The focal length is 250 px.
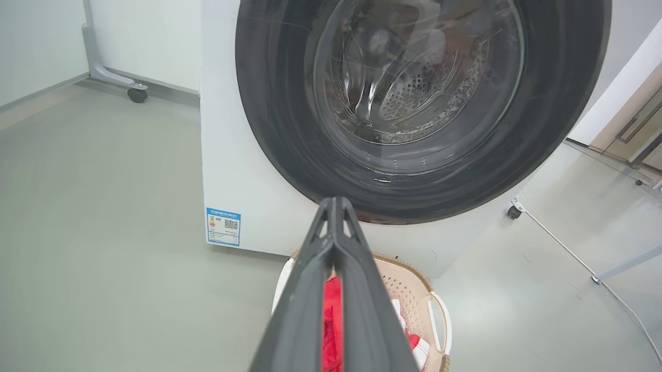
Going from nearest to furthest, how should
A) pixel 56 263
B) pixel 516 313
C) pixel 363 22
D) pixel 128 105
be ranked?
pixel 363 22 → pixel 56 263 → pixel 516 313 → pixel 128 105

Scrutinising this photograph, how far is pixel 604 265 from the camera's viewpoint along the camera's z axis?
1.085 metres

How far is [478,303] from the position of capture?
717mm

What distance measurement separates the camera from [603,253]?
1162 mm

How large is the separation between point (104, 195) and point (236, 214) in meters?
0.406

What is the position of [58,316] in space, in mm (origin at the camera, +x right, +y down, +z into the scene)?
(-487, 211, 412)

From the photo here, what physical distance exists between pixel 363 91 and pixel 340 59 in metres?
0.066

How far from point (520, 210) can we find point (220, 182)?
124.3 centimetres

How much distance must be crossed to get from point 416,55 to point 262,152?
0.928ft

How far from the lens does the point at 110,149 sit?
2.484 ft

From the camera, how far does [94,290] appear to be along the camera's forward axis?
1.520 feet

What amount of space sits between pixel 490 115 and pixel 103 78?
1.389 metres

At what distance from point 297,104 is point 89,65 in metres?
1.154

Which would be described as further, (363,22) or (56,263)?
(56,263)

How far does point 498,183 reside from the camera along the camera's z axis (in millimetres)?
433

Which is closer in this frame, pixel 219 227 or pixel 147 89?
pixel 219 227

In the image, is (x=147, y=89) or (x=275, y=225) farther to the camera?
(x=147, y=89)

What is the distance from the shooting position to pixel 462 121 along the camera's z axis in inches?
16.91

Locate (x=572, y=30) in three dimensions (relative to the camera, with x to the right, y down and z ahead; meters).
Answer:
(0.300, -0.211, 0.292)

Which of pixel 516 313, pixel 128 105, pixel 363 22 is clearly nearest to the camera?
pixel 363 22

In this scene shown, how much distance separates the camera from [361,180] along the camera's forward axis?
447 mm

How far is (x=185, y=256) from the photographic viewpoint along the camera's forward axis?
0.573 metres

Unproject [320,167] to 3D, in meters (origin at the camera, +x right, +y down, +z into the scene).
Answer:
(-0.020, -0.051, 0.425)
